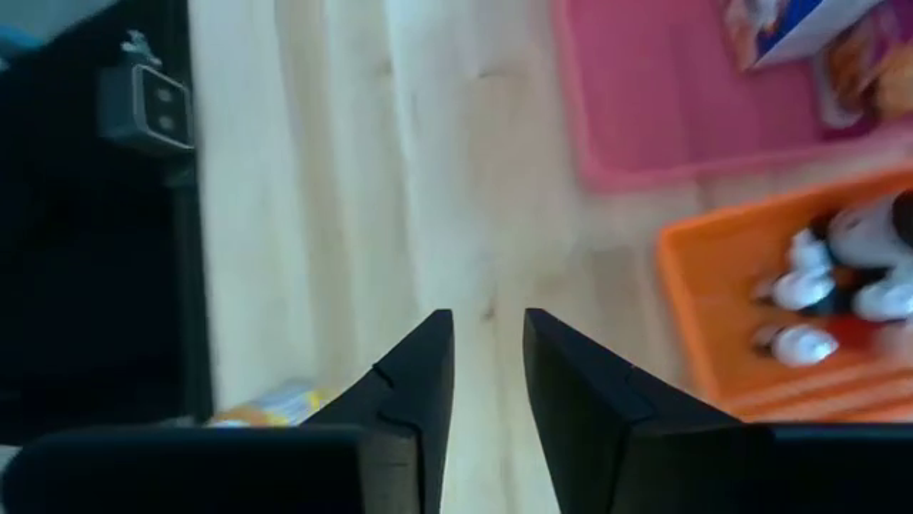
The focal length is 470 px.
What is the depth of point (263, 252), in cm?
30.5
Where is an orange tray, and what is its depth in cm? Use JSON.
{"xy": [723, 249], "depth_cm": 27.5}
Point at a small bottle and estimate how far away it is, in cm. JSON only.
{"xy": [801, 344], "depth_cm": 23.0}
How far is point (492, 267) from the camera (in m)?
0.29
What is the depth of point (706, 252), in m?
0.28
